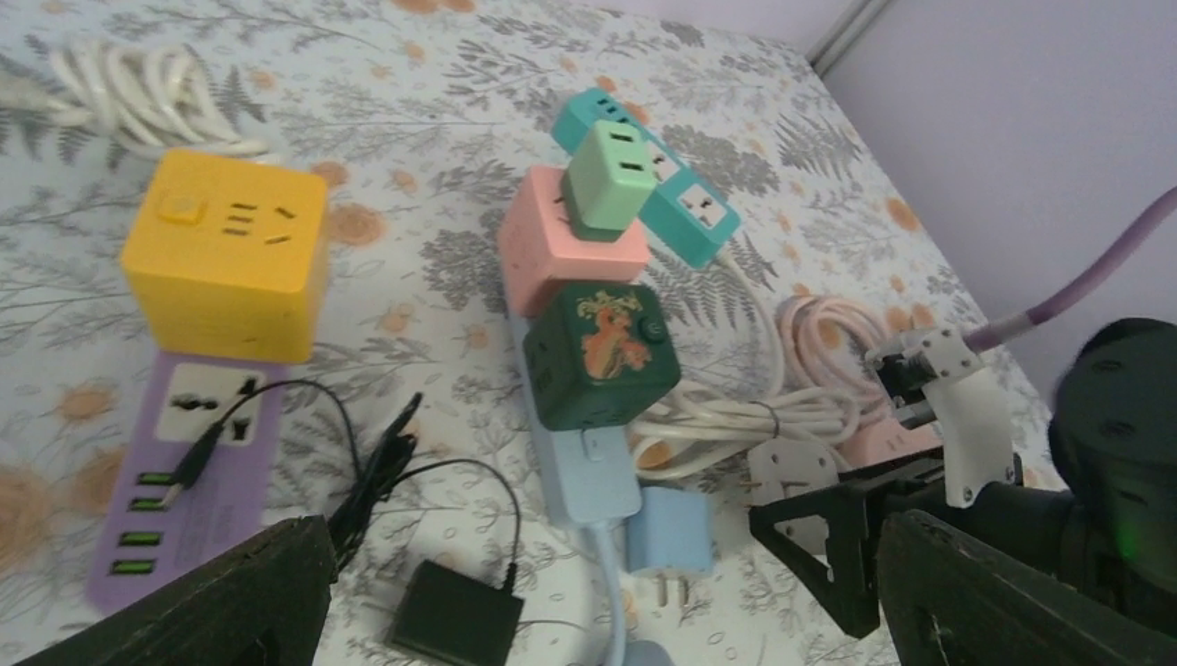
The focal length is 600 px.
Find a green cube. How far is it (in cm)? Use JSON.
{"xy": [598, 350], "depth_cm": 27.3}
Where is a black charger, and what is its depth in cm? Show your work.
Location: (455, 623)
Endpoints: (400, 605), (514, 634)
Size in pixels = sqrt((514 - 400)^2 + (634 - 605)^2) = 118 px
True size: about 4.9 cm
Depth = focal length * true size / size in pixels = 600 * 4.9 / 118 = 24.9 cm
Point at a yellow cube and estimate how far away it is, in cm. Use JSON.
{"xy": [226, 242], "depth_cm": 21.7}
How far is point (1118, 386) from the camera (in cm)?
17.6
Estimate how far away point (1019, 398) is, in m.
0.569
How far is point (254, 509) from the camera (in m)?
0.232
